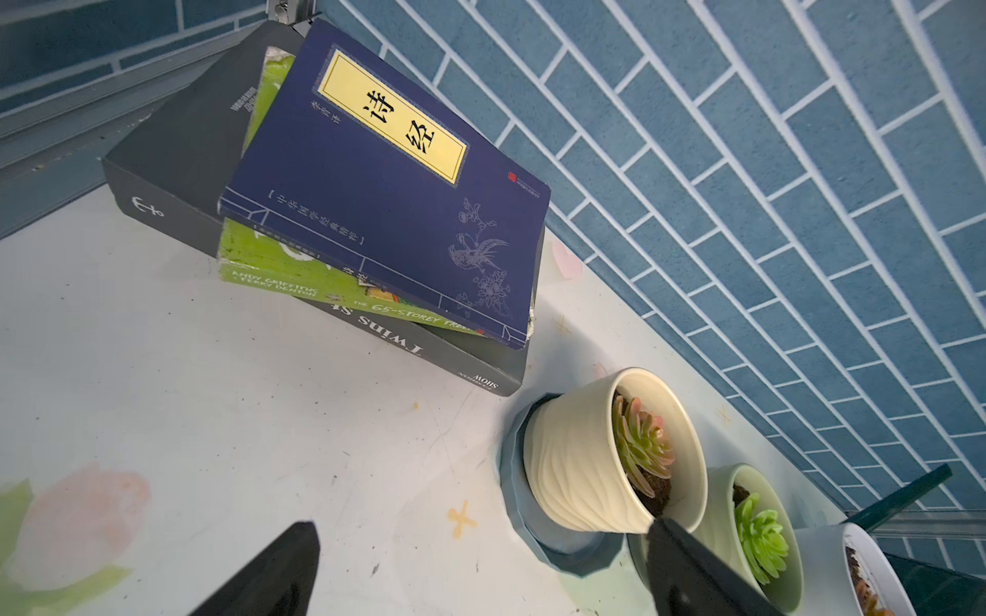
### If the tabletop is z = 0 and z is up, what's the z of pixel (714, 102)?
7.4 in

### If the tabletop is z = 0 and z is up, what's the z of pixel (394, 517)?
0.0 in

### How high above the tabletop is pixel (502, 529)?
0.0 in

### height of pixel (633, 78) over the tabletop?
6.0 in

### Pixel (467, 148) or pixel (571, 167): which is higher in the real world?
Pixel (467, 148)

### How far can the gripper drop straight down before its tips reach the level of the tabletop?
6.0 in

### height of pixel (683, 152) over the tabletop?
5.8 in

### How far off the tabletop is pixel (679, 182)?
5.0 in

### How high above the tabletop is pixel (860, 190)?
9.1 in

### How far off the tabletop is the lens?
9.6 in

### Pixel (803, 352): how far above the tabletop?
4.3 in

